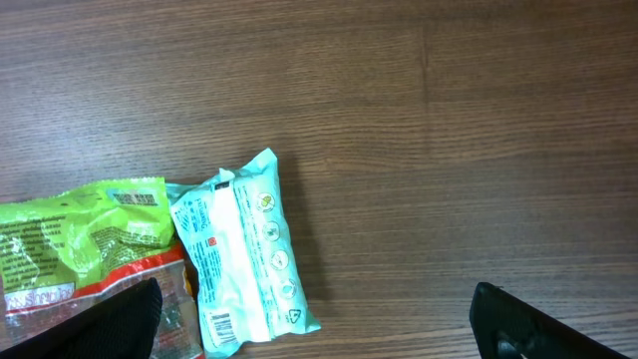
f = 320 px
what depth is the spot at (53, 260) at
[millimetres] 225
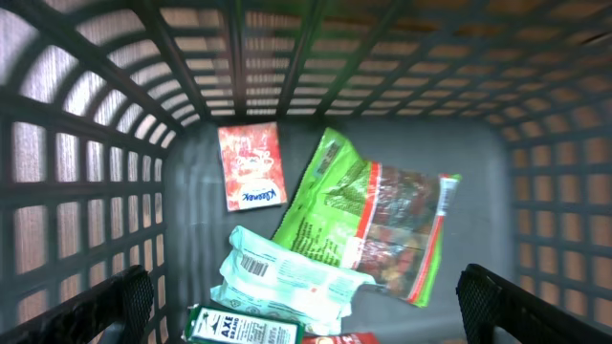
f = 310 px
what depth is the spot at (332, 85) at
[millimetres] 221
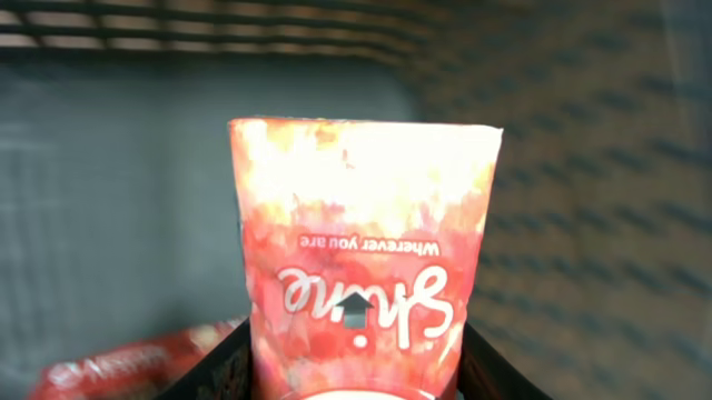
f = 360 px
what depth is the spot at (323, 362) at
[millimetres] 67
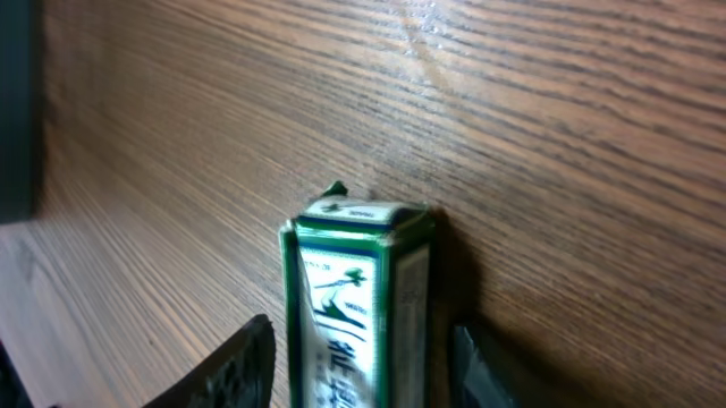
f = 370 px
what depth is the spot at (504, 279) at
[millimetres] 90
